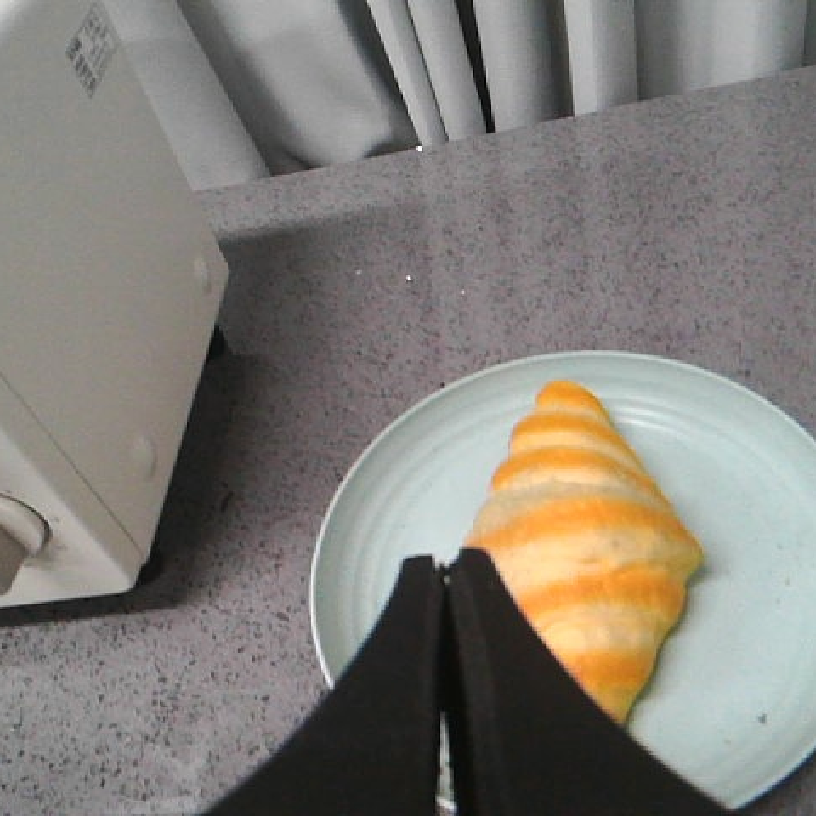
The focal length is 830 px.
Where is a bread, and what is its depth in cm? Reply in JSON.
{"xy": [590, 548], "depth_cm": 27.6}
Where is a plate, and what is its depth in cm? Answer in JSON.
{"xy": [764, 658], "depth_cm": 28.4}
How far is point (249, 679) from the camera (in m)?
0.32
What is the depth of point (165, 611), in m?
0.35
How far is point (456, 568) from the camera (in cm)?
10.7
